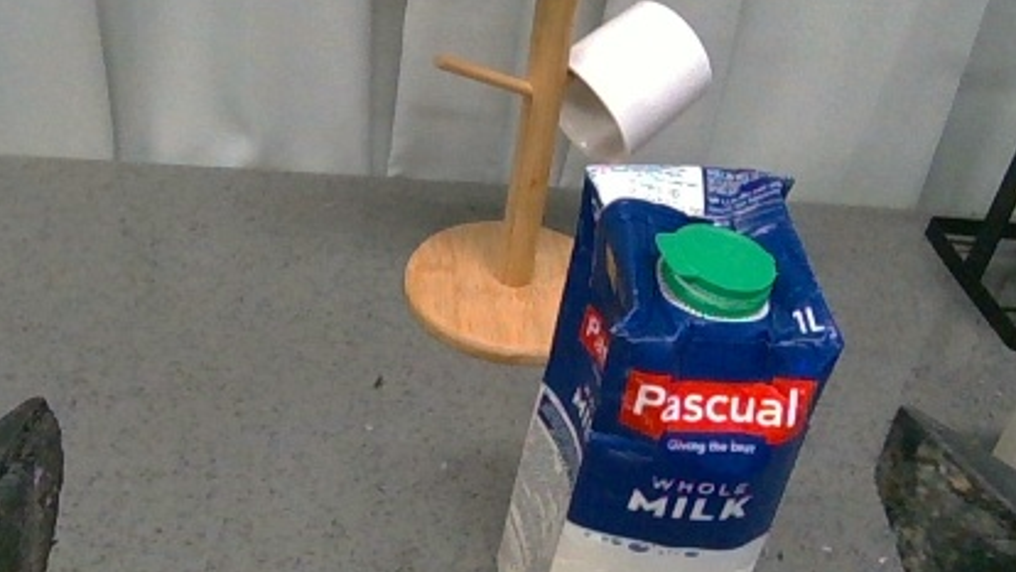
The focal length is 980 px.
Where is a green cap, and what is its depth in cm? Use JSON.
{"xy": [720, 273], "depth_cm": 27.2}
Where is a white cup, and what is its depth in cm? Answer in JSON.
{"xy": [636, 69], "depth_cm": 50.9}
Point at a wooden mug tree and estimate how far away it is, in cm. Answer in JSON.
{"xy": [484, 281], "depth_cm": 58.8}
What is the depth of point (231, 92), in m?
0.69
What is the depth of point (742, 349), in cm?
27.4
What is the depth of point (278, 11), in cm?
64.4
